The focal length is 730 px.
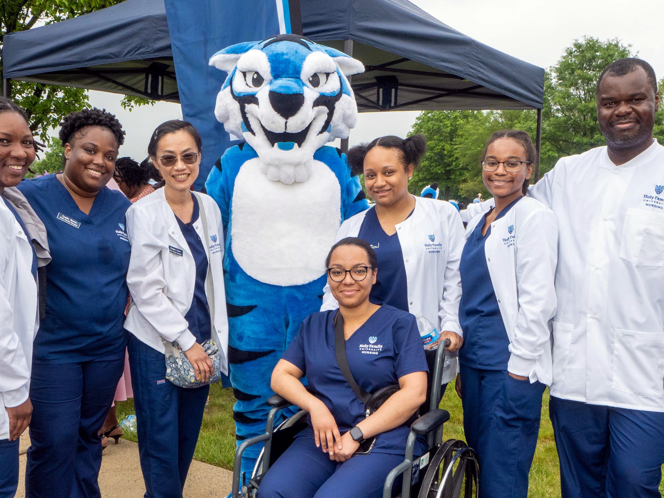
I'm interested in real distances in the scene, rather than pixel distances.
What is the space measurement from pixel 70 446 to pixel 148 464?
43 centimetres

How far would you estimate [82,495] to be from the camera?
296 cm

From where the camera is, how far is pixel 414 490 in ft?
8.26

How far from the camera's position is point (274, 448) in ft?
8.43

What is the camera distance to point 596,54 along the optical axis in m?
42.2

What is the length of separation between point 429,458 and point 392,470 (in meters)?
0.22

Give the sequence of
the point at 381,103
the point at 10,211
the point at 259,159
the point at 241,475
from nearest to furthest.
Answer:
the point at 10,211
the point at 241,475
the point at 259,159
the point at 381,103

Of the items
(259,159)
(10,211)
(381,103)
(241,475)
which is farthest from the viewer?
(381,103)

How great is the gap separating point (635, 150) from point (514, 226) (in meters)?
0.46

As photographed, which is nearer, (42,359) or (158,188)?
(42,359)

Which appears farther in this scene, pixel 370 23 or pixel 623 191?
pixel 370 23

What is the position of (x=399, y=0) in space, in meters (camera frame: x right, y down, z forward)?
(0.56, -2.10, 6.54)

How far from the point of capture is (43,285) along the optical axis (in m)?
2.59

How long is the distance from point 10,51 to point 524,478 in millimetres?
5449

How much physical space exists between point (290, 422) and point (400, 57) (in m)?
3.39

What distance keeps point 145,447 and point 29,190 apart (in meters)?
1.15

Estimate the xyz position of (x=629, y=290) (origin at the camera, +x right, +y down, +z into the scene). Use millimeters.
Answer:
(983, 143, 2466)

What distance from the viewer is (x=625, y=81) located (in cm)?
249

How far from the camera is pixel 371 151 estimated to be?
2.88 meters

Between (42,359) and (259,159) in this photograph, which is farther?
(259,159)

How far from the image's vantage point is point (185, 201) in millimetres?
3107

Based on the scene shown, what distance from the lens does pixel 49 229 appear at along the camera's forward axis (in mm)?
2599

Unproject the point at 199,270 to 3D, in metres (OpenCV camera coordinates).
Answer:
(-0.57, 0.10, 3.08)
